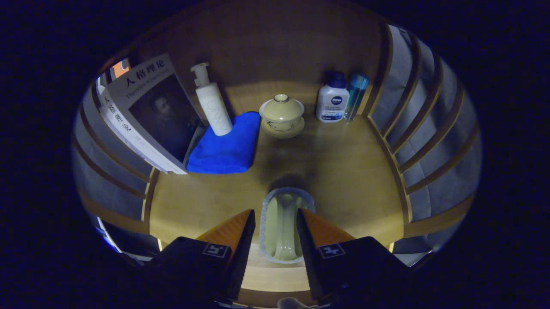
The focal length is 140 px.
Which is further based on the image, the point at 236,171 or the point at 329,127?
the point at 329,127

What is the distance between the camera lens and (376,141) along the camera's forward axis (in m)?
0.256

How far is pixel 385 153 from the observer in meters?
0.229

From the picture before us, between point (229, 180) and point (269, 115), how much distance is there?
14.7cm

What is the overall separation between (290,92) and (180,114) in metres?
0.235

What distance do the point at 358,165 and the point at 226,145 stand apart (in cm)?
25.4

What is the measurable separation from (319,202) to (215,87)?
28.7 centimetres

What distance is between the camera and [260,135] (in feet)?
0.926

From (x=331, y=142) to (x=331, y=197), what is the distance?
12.6cm

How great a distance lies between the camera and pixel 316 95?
0.853ft

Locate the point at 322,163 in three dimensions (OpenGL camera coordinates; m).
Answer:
(0.076, -0.015, -0.235)

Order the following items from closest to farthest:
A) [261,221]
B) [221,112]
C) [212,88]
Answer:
[261,221] < [212,88] < [221,112]

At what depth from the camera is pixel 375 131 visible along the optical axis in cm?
26.1

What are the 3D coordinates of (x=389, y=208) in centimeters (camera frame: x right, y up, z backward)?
(19.5, -10.6, -16.7)

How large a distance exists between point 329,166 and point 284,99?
0.157m

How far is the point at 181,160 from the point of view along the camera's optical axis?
22.6 cm

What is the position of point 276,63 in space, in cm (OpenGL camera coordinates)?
(-0.4, 19.2, -19.3)

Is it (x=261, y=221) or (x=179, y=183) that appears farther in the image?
(x=179, y=183)

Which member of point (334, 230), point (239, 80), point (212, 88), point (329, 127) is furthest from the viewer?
point (329, 127)

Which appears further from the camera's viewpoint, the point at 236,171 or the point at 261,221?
the point at 236,171

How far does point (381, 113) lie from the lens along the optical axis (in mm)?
226

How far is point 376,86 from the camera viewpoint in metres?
0.205

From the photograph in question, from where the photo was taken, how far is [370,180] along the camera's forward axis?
205mm
